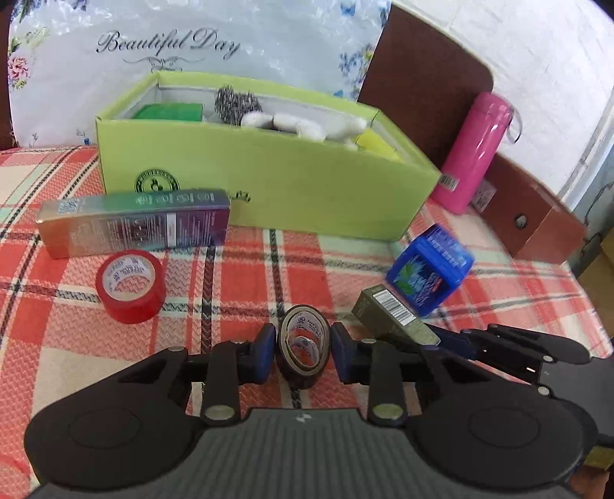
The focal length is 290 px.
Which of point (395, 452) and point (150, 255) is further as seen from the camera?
point (150, 255)

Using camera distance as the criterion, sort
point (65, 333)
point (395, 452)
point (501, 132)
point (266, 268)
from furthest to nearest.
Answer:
1. point (501, 132)
2. point (266, 268)
3. point (65, 333)
4. point (395, 452)

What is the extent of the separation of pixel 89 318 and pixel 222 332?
0.297 feet

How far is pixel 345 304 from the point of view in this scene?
0.709ft

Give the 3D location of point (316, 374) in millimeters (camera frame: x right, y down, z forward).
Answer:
(6, 54, 127)

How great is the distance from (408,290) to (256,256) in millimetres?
132

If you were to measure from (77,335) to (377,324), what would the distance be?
7.90 inches

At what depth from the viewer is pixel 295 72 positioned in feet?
0.916

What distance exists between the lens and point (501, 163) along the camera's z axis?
0.370m

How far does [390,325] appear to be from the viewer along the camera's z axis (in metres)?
0.180

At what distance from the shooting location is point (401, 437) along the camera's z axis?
0.169ft

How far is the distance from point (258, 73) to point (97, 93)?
201 millimetres

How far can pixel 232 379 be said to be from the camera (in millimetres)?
75

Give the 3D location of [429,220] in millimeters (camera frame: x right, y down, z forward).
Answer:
(164, -51, 341)

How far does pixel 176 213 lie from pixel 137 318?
74 millimetres

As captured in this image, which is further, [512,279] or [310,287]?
[512,279]

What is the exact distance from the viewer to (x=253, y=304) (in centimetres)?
19.0

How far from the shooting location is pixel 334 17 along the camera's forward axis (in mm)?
233

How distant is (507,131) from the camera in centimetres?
30.9

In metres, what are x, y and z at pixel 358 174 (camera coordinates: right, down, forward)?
(0.043, -0.066, 0.211)

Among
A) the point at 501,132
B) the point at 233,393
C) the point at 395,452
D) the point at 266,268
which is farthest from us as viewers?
the point at 501,132

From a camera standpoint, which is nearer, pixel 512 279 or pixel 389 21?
pixel 389 21

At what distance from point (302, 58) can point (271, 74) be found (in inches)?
1.59
